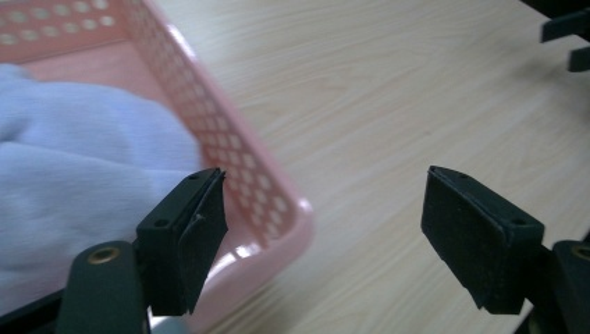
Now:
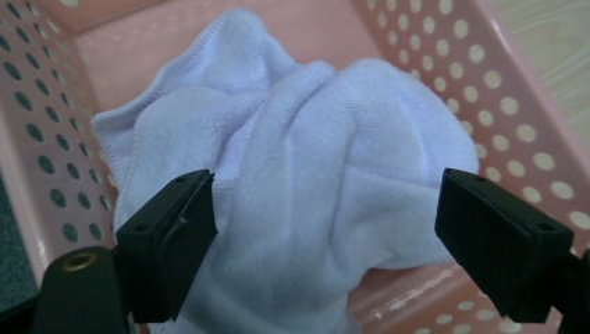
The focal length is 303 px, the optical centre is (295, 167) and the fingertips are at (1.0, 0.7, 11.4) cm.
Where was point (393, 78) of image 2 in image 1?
[110, 94]
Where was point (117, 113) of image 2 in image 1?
out of view
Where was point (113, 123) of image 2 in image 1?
out of view
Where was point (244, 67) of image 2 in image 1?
out of view
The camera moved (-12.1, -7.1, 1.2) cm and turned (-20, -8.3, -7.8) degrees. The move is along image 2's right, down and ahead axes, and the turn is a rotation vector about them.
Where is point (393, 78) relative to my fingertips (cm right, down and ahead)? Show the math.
In image 1: (110, 94)
Lens distortion: small
With the camera's turn undone = (110, 94) rotated by (20, 8.3, 7.8) degrees = (160, -48)
Shift in x = 160 - 393 = -233 px
Pixels from centre = 160 - 295 = -135 px
Depth = (focal length * move right - pixels from centre * move ahead) / shift = (303 * (-12.1) - (-135) * 1.2) / (-233) = (-3666.3 - (-162)) / (-233) = -3504.3 / (-233) = 15.0 cm
Right of the camera = (x - centre x) * depth / focal length = (393 - 295) * 15.0 / 303 = 4.9 cm
Down from the camera = (y - centre y) * depth / focal length = (78 - 167) * 15.0 / 303 = -4.4 cm
Offset = (right, down, depth) - fingertips = (4.9, -4.4, 15.0) - (1.0, 0.7, 11.4) = (3.9, -5.1, 3.6) cm
Is that point where the fingertips would close? no
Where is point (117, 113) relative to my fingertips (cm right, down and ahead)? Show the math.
In image 1: out of view, so can't triangulate
Estimated depth: about 17.2 cm
Right of the camera = (x - centre x) * depth / focal length = (117 - 295) * 17.2 / 303 = -10.1 cm
Down from the camera = (y - centre y) * depth / focal length = (113 - 167) * 17.2 / 303 = -3.1 cm
Offset = (right, down, depth) - fingertips = (-10.1, -3.1, 17.2) - (1.0, 0.7, 11.4) = (-11.1, -3.8, 5.8) cm
Is that point where the fingertips would close? no
